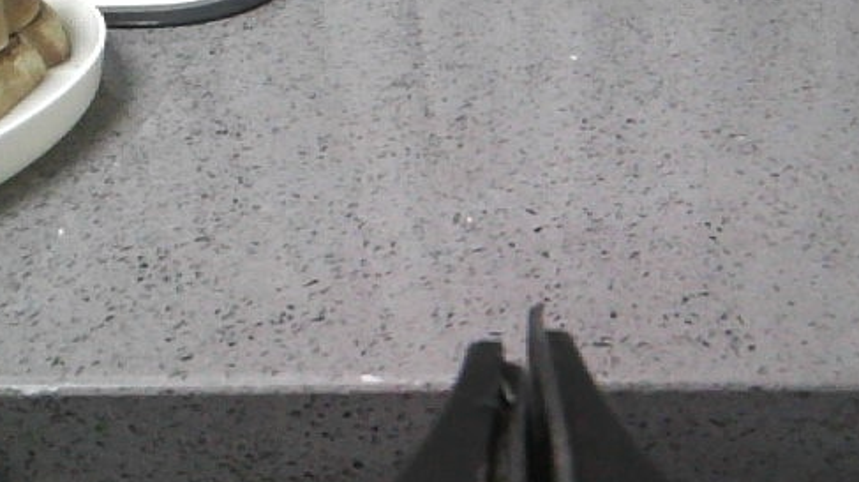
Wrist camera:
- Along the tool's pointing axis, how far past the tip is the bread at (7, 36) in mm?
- 198 mm
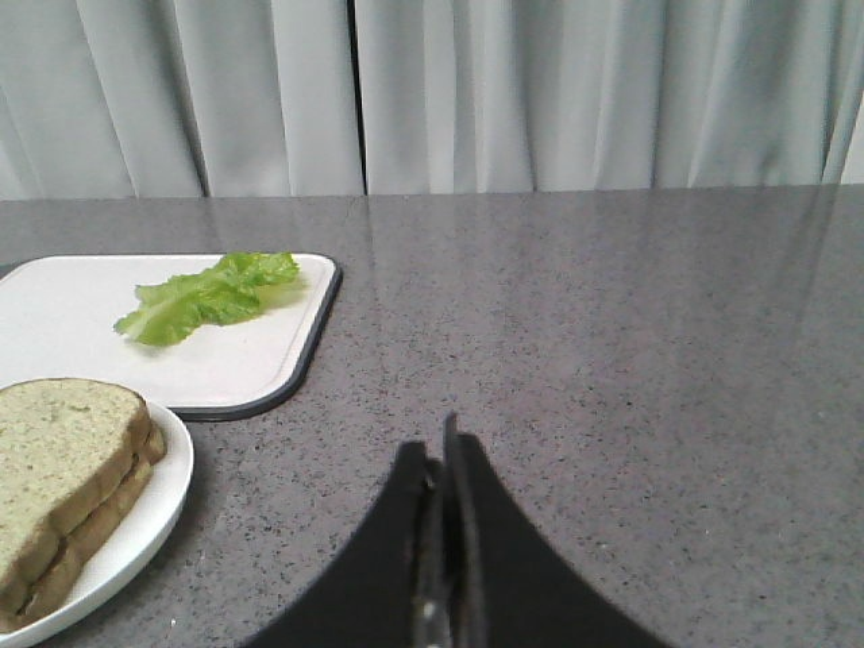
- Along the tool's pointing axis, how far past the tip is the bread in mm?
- 202 mm
